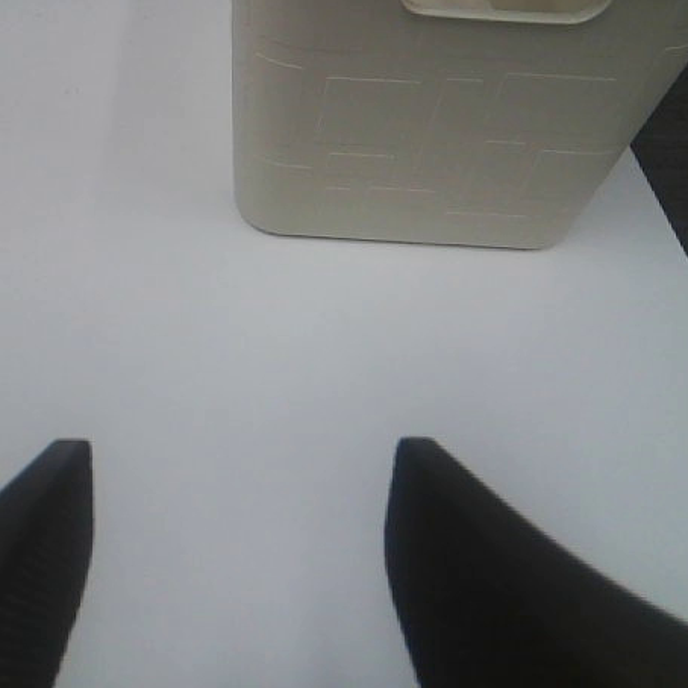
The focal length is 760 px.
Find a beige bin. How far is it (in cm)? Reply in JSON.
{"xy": [438, 105], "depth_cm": 36.1}
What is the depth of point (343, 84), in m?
0.35
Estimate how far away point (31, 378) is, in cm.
39.1
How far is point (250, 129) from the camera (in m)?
0.39
